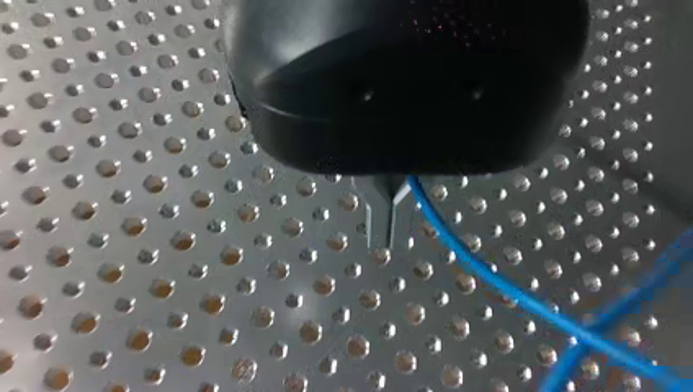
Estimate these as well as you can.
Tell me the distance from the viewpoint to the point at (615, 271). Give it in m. I'd estimate 0.239 m.
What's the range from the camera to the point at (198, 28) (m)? About 0.247 m.
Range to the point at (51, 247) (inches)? Approximately 7.6 in.
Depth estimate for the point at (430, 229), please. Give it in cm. Around 22.9 cm.
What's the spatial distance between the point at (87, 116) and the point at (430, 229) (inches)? I'd say 6.3 in.
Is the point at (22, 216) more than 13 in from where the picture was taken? nope
